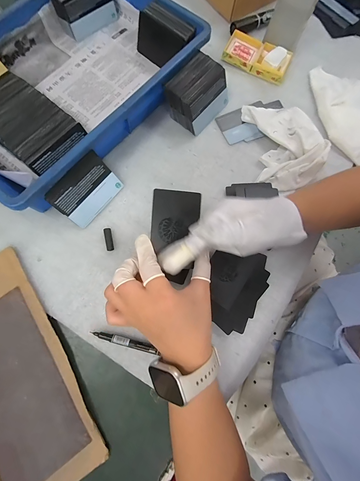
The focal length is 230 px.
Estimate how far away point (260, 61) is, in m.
0.39
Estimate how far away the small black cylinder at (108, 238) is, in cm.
31.3
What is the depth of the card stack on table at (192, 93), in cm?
35.2
